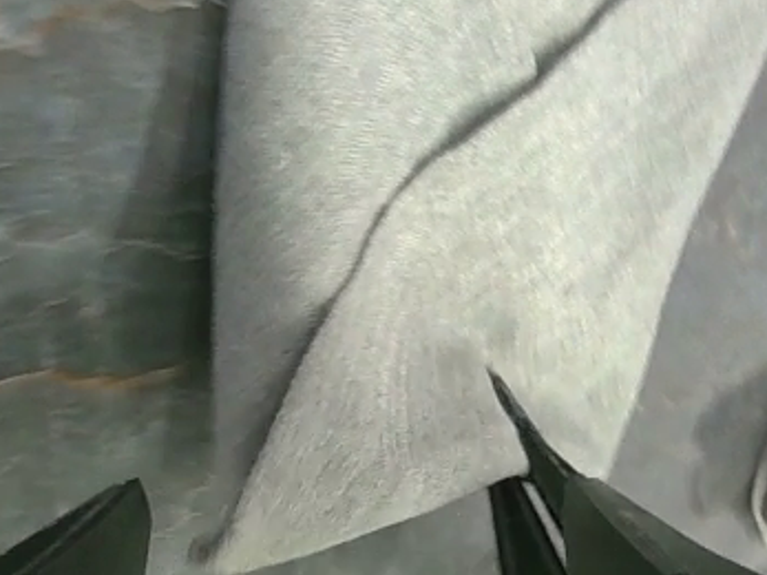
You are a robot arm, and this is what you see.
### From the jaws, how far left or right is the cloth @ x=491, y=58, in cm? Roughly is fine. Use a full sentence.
Measured left/right from the fingertips, the cloth @ x=491, y=58 sits 3cm to the right.

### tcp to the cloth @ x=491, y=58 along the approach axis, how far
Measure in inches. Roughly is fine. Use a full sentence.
The approach depth from the fingertips to the cloth @ x=491, y=58 is about 5in.

